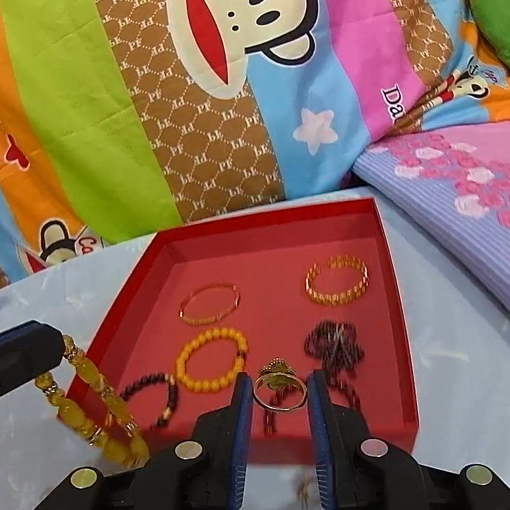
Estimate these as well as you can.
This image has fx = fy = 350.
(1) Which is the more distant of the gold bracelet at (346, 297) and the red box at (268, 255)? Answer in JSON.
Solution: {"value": "red box"}
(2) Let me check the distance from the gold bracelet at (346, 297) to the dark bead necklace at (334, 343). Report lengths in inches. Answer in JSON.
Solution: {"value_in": 2.3}
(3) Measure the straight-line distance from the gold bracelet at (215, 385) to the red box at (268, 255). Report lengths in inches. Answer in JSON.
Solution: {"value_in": 6.5}
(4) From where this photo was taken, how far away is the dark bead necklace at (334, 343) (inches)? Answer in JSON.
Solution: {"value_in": 9.7}
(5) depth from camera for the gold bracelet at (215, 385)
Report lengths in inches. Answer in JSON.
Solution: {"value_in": 10.0}
